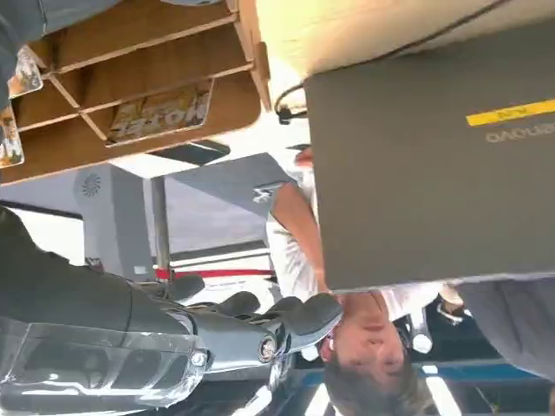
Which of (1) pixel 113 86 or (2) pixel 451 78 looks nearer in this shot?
(1) pixel 113 86

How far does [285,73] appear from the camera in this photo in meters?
0.41

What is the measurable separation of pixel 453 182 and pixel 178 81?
0.784 feet

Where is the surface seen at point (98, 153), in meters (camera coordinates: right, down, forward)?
(-0.111, -0.034, 0.224)

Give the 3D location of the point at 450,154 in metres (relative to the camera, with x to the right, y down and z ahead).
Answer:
(0.148, -0.046, 0.333)

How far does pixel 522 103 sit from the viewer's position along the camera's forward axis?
13.48 inches

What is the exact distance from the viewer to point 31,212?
2.84m

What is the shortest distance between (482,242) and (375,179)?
9.6cm

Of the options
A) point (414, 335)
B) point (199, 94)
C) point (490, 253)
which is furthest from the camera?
point (414, 335)

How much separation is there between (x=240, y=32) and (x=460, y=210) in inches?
8.88

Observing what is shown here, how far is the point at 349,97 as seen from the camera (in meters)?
0.39

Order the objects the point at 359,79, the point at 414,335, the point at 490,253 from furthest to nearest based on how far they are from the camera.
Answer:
the point at 414,335 > the point at 359,79 > the point at 490,253

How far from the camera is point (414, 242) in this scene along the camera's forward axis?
30.0cm

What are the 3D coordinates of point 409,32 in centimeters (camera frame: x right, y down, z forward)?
(12.9, -17.2, 37.7)

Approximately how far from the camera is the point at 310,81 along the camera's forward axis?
16.50 inches

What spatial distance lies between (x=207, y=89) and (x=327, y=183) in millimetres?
182

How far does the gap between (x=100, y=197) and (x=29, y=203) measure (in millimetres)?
1890

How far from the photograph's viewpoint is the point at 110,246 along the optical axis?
4.549ft

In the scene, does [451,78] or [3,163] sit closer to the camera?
[3,163]

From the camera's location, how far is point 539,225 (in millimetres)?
286

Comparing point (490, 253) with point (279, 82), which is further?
point (279, 82)

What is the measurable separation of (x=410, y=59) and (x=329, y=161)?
153 mm

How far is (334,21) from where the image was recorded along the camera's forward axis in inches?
13.28
